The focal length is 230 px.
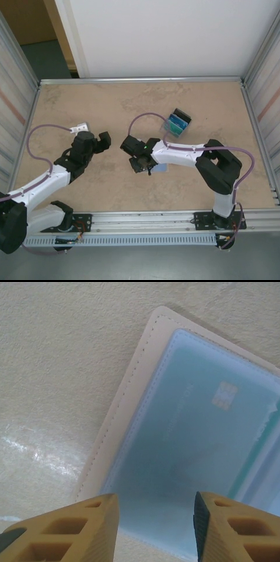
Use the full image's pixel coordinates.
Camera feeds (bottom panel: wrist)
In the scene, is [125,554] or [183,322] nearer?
[183,322]

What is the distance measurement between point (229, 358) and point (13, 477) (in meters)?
0.119

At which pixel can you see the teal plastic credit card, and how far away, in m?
(205, 433), 0.100 m

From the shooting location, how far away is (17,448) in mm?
117

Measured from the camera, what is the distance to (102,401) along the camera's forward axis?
109 millimetres

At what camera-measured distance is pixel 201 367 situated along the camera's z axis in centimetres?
9.7

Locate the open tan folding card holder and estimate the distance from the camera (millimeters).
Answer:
(134, 392), 107 millimeters

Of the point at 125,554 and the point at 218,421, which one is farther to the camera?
the point at 125,554

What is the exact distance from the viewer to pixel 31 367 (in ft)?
0.359

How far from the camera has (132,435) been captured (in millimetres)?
105

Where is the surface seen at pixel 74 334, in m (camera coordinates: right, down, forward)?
(-0.029, -0.039, 0.105)

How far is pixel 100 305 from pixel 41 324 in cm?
2.8

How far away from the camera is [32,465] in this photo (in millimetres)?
118

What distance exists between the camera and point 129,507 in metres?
0.109

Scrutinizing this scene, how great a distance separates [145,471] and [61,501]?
4.8 centimetres

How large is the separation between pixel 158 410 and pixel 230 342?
0.045 m

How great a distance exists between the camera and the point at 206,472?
0.340 feet

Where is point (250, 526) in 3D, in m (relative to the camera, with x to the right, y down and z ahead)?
(0.035, 0.033, 0.070)
